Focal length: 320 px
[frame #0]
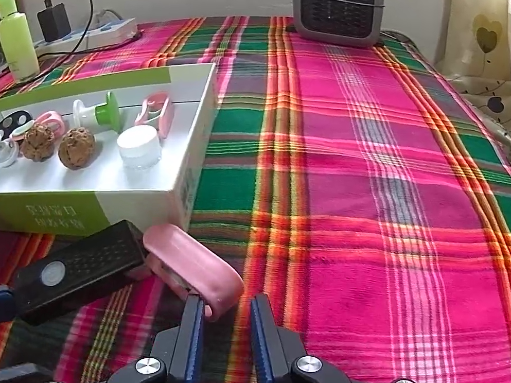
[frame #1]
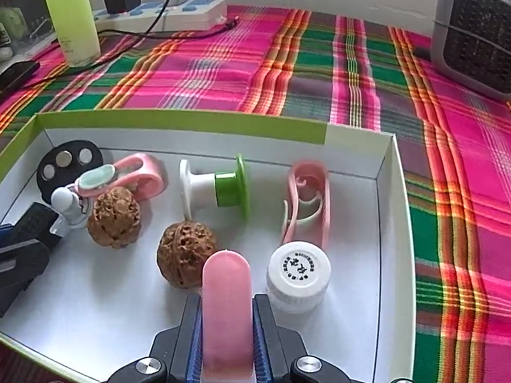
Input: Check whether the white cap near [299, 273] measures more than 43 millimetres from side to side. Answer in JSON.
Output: {"value": false}
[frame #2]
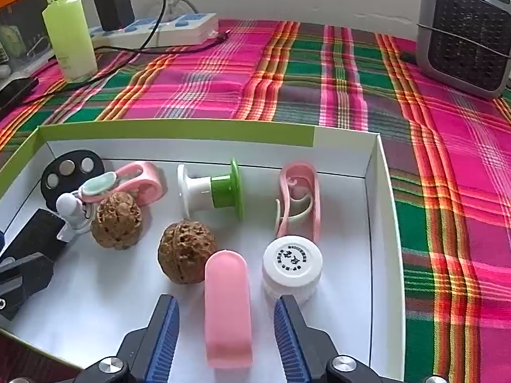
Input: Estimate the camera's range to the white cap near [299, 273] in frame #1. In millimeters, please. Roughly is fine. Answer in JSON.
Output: {"value_mm": 124}
